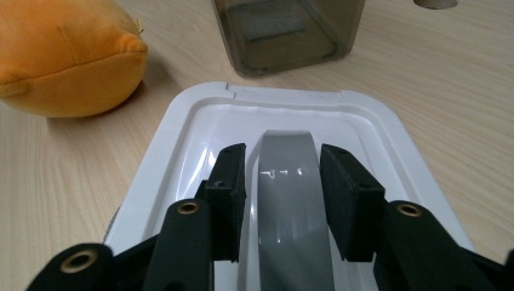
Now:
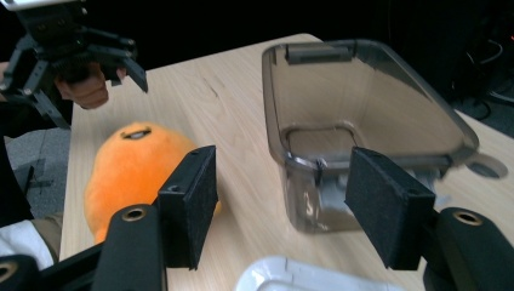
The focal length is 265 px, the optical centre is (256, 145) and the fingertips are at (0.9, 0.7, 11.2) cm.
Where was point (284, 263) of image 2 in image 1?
[224, 86]
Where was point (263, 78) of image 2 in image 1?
out of view
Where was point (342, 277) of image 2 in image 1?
[290, 91]
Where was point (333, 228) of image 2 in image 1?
[282, 65]
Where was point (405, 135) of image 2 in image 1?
out of view
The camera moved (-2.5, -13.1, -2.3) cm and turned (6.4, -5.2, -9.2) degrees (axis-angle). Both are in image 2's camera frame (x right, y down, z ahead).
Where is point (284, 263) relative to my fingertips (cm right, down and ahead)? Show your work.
Same point in image 1: (224, 86)
Lens distortion: small
Corrected for the turn = (224, 86) rotated by (-6.4, 5.2, 9.2) degrees = (256, 114)
Disparity in y = 114 - 263 = -149 px
Pixels from centre = 114 - 145 = -31 px
Depth = (focal length * move down - pixels from centre * move ahead) / disparity = (265 * (-13.1) - (-31) * (-2.3)) / (-149) = (-3471.5 - 71.3) / (-149) = -3542.8 / (-149) = 23.8 cm
Right of the camera = (x - centre x) * depth / focal length = (284 - 256) * 23.8 / 265 = 2.5 cm
Down from the camera = (y - centre y) * depth / focal length = (263 - 145) * 23.8 / 265 = 10.6 cm
From the fingertips = (right, down, depth) - fingertips = (2.5, 10.6, 23.8) - (0.9, 0.7, 11.2) = (1.6, 9.9, 12.6) cm
Between the fingers? no
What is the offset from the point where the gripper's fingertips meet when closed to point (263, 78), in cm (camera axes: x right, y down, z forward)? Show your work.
Same point in image 1: out of view, so can't triangulate
Depth by eye ≈ 29.7 cm
Right of the camera = (x - centre x) * depth / focal length = (263 - 256) * 29.7 / 265 = 0.8 cm
Down from the camera = (y - centre y) * depth / focal length = (78 - 145) * 29.7 / 265 = -7.5 cm
From the fingertips = (right, down, depth) - fingertips = (0.8, -7.5, 29.7) - (0.9, 0.7, 11.2) = (-0.1, -8.2, 18.5) cm
Between the fingers? no
